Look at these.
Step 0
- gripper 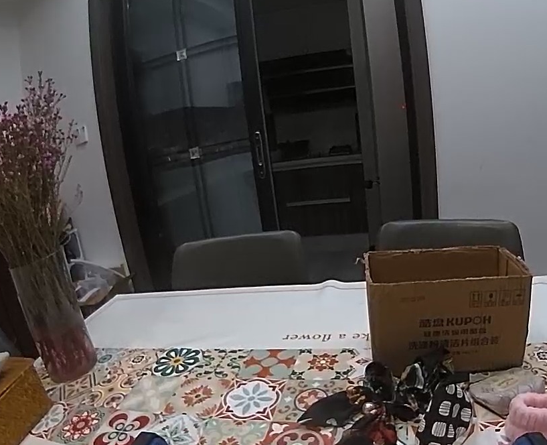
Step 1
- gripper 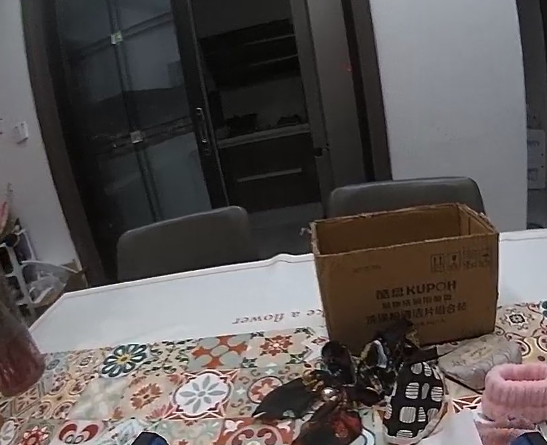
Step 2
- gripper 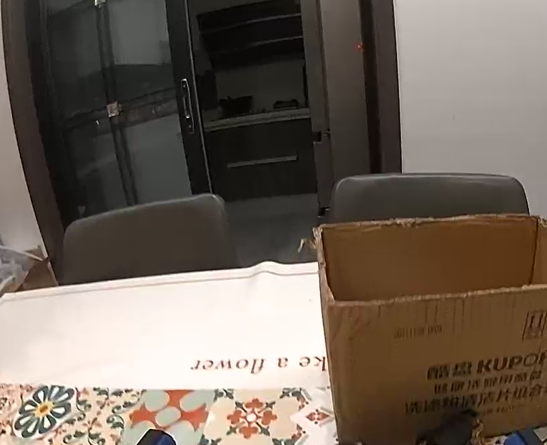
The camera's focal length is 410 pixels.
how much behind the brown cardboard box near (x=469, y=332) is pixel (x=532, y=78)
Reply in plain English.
Pixel (x=532, y=78) is 37.4 in farther back.

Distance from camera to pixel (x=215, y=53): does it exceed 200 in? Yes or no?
No

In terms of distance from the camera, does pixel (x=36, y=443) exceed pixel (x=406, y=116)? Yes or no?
No

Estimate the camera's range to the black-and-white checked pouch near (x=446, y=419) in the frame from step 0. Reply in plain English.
That's 15.1 in.

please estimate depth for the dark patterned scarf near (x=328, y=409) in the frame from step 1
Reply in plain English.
Roughly 16.2 in.

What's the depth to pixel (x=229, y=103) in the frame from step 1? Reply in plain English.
Its depth is about 155.1 in.

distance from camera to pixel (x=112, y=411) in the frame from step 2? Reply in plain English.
Approximately 15.6 in.

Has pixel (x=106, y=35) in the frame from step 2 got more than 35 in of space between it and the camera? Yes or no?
Yes

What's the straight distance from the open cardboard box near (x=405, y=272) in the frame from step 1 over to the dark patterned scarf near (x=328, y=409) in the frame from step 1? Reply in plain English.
Just about 7.3 in.

